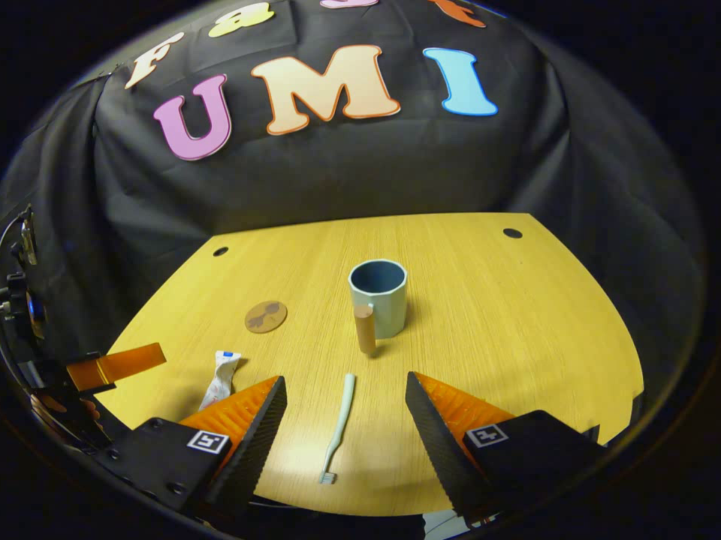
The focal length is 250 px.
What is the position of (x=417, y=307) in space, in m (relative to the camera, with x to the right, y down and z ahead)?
(0.092, 0.068, 0.373)

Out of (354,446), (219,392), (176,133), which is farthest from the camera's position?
(176,133)

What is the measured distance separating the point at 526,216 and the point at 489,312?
52.3 cm

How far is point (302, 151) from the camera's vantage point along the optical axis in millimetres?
591

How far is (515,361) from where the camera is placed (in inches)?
9.91

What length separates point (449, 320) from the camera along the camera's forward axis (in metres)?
0.337

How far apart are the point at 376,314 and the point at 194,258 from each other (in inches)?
26.83

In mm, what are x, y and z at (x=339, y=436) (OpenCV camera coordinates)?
(-18, 202, 201)

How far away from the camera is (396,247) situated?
0.559 metres

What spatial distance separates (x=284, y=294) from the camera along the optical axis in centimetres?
44.8

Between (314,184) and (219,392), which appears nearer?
(219,392)

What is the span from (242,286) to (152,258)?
0.602m

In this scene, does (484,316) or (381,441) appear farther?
(484,316)

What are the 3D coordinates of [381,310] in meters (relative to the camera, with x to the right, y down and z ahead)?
(0.026, 0.055, 0.284)

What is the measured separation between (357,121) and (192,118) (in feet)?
1.555

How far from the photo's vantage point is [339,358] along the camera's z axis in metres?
0.306

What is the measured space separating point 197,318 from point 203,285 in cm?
13.7

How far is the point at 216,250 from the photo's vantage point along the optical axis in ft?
2.209

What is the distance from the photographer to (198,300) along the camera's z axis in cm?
45.8

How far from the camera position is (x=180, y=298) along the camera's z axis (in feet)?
1.539

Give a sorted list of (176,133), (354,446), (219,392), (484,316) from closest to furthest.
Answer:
(354,446), (219,392), (484,316), (176,133)

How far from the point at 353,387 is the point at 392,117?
693mm

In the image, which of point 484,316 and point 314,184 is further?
point 314,184
